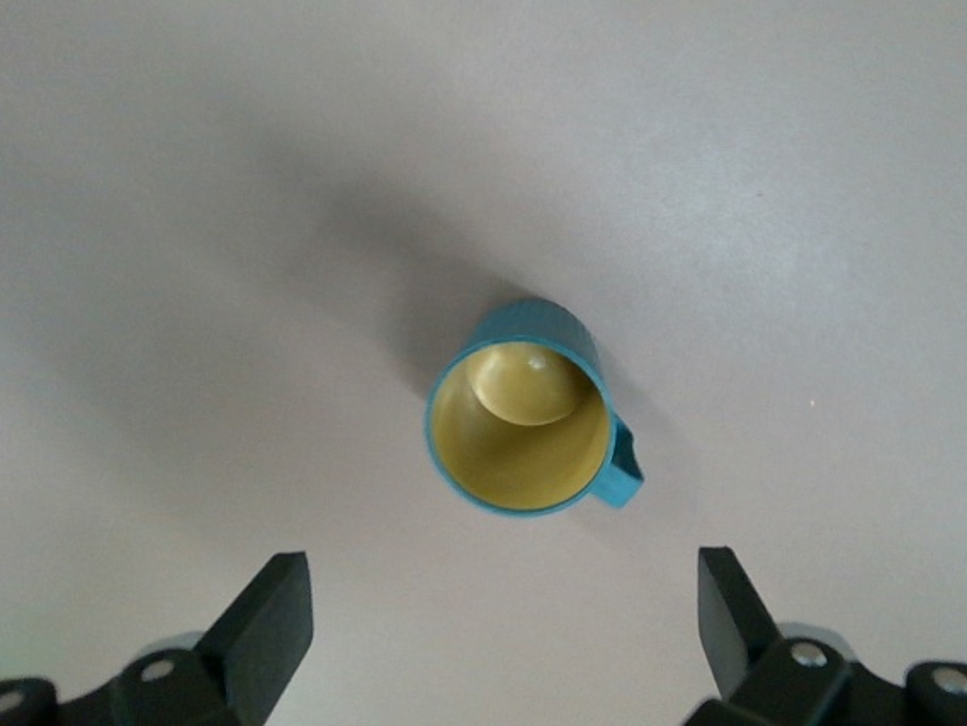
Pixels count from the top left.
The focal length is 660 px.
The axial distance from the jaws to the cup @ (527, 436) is 6.6 in.
